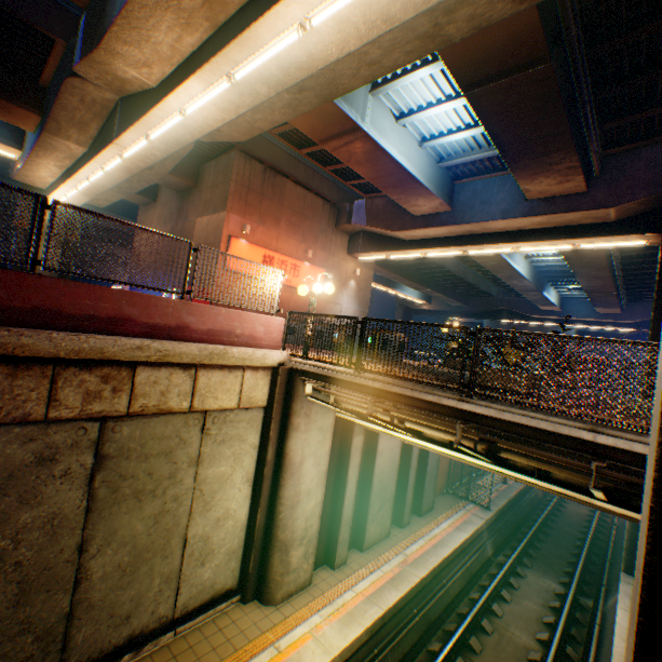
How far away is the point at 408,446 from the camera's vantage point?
1347 centimetres

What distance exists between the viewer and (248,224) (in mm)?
17363

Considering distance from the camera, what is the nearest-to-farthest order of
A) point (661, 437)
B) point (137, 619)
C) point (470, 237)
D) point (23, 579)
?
point (661, 437) → point (23, 579) → point (137, 619) → point (470, 237)

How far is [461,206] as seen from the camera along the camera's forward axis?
16.5 metres

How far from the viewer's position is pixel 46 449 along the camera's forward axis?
5.73m

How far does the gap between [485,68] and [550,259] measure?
23272mm

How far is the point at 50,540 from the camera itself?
5.88m

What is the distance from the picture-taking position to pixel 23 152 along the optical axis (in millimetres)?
17674

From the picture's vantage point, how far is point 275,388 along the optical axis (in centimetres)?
882

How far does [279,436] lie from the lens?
898cm

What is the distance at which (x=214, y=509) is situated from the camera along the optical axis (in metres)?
8.18

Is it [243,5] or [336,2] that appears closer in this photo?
[336,2]

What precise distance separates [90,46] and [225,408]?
10175 mm

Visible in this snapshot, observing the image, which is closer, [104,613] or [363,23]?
[363,23]

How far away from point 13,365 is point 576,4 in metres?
13.2

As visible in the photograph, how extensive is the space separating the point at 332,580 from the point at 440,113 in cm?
1578

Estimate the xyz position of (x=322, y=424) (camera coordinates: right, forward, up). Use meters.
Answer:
(-0.23, 9.40, -2.54)

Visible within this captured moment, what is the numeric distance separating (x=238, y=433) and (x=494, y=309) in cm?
4537

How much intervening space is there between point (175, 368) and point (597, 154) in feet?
52.1

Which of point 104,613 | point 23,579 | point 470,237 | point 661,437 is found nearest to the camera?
point 661,437

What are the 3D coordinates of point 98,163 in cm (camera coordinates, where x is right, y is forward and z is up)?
(-937, 1396, 676)

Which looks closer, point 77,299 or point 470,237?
point 77,299

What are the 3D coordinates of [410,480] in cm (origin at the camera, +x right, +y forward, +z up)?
(312, 1351, -580)
